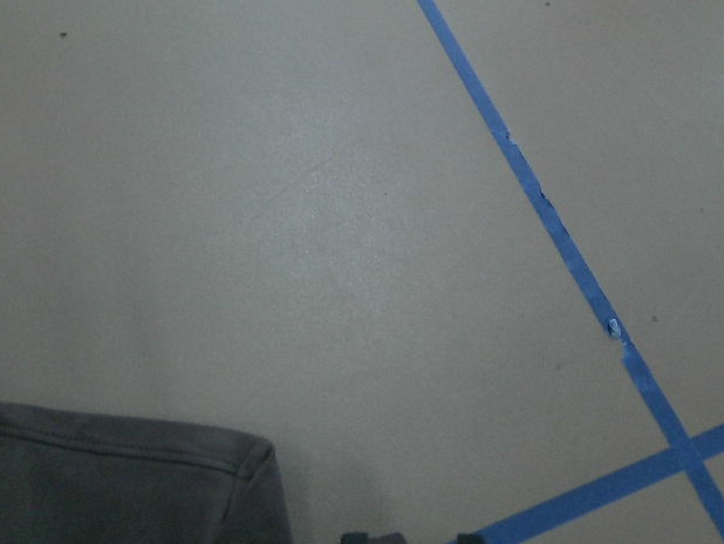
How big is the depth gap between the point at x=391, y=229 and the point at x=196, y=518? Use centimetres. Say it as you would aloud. six centimetres
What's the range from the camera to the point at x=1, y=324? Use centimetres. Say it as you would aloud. twenty-four centimetres
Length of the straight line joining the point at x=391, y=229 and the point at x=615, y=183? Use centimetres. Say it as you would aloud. thirteen centimetres
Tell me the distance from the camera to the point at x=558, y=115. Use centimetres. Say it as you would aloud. thirty-one centimetres
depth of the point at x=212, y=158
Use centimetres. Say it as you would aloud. twenty-eight centimetres
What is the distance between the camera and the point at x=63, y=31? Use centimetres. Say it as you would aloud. thirty-two centimetres
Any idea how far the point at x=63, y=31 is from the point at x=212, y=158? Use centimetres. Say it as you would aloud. thirteen centimetres
